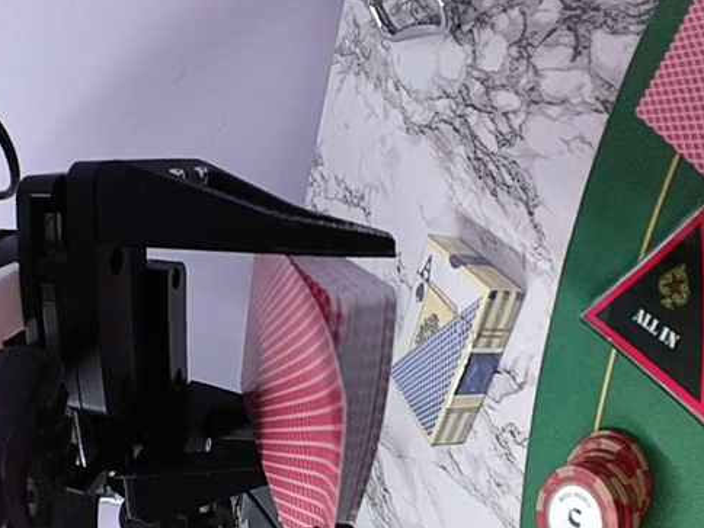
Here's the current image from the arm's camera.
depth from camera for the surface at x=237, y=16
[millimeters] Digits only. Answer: 487
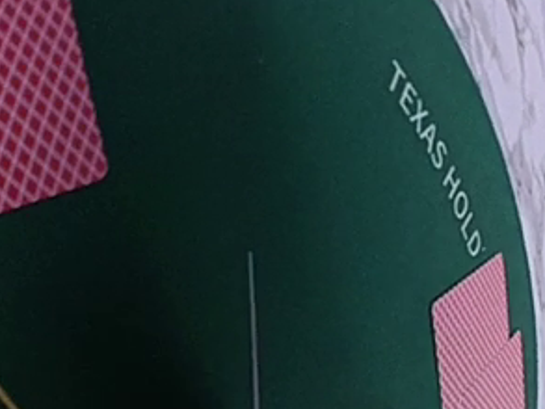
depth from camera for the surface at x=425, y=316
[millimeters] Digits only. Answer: 212
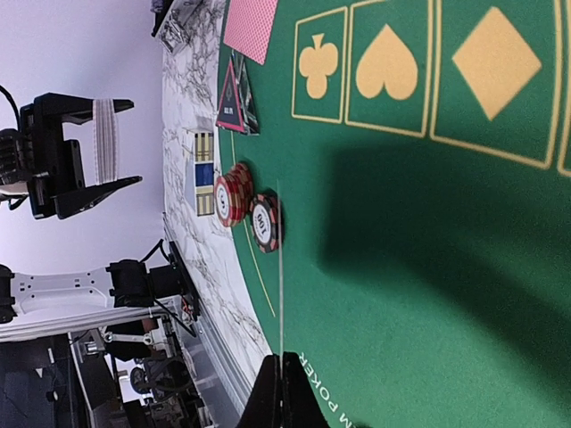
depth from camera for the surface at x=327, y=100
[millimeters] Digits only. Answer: 139
